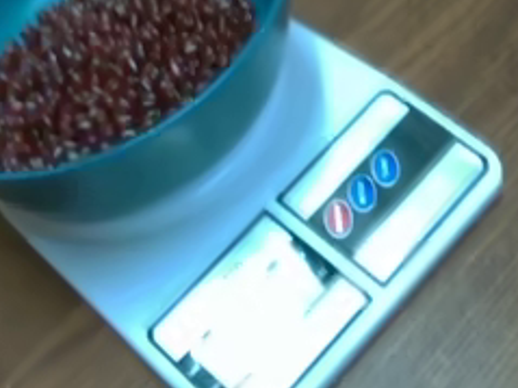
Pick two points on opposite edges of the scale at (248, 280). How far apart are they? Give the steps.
Physical size ≈ 15.1 cm
Edges: (124, 339), (380, 74)
Apparent size = sqrt((380 - 124)^2 + (339 - 74)^2) = 368 px
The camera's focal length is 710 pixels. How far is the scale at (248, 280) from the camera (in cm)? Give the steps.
Depth = focal length * physical size / apparent size = 710 * 15.1 / 368 = 29.1 cm
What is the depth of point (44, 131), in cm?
27.8
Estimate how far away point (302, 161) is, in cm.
28.7
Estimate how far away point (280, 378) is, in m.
0.254
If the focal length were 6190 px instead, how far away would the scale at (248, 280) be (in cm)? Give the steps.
Depth = focal length * physical size / apparent size = 6190 * 15.1 / 368 = 254.0 cm
